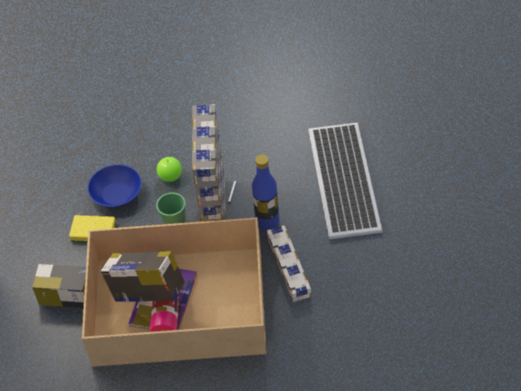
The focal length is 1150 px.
the sponge at column 88, row 224 depth (from camera): 2.85 m
range to pixel column 153, row 353: 2.59 m
viewer distance to the box at column 142, row 276: 2.58 m
the bottle at column 264, row 195 depth: 2.73 m
closer to viewer pixel column 67, row 72 vs pixel column 205, row 149: Pixel column 205, row 149
